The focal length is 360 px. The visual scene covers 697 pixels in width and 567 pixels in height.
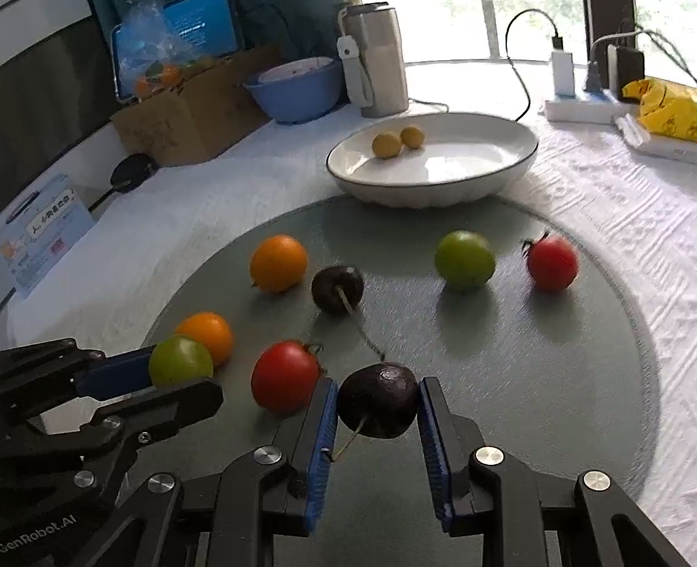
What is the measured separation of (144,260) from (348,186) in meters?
0.231

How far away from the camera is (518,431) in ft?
0.403

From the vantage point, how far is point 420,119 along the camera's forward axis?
340 millimetres

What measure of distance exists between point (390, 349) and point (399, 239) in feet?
0.291

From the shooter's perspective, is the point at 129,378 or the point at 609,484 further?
the point at 129,378

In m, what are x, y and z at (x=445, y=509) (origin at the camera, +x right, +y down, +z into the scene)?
(0.020, 0.049, 0.065)

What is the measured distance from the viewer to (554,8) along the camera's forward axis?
115.6 cm

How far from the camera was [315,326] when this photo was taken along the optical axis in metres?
0.198

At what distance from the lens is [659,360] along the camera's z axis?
0.117 m

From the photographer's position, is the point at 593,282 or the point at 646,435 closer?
the point at 646,435

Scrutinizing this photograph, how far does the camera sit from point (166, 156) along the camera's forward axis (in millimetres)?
530

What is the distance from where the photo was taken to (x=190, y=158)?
19.88 inches

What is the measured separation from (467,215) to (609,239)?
0.328 feet

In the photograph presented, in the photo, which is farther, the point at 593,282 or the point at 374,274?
the point at 374,274

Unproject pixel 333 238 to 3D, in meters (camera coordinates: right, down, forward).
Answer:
(-0.011, -0.032, 0.257)

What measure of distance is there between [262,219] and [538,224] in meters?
0.229

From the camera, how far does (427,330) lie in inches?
6.87
